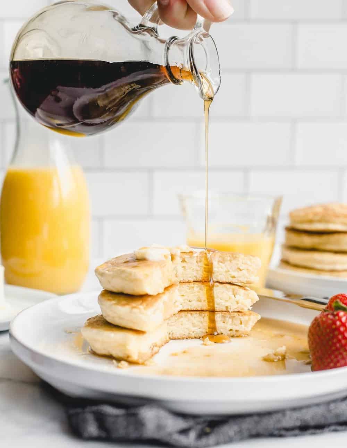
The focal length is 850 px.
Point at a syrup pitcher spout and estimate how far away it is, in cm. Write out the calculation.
Pixel: (195, 62)
Endpoints: (175, 37), (215, 93)
Apparent size = sqrt((215 - 175)**2 + (93 - 37)**2) = 69 px
True size ~ 4.1 cm
Depth = focal length * true size / apparent size = 850 * 4.1 / 69 = 50.5 cm
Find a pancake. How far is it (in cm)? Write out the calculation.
Pixel: (162, 335)
Endpoints: (89, 343), (259, 317)
Apparent size = sqrt((259 - 89)**2 + (343 - 317)**2) = 172 px
True size ~ 9.5 cm
Depth = focal length * true size / apparent size = 850 * 9.5 / 172 = 46.9 cm
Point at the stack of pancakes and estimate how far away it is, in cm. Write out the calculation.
Pixel: (170, 300)
Endpoints: (85, 323), (256, 278)
Apparent size = sqrt((256 - 85)**2 + (323 - 278)**2) = 177 px
True size ~ 10.3 cm
Depth = focal length * true size / apparent size = 850 * 10.3 / 177 = 49.5 cm
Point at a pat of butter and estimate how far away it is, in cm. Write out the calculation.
Pixel: (152, 254)
Endpoints: (134, 253), (170, 254)
Apparent size = sqrt((170 - 134)**2 + (254 - 253)**2) = 36 px
True size ~ 2.0 cm
Depth = focal length * true size / apparent size = 850 * 2.0 / 36 = 47.2 cm
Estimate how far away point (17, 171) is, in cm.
63.4
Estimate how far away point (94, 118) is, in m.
0.528
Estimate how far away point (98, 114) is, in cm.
52.5
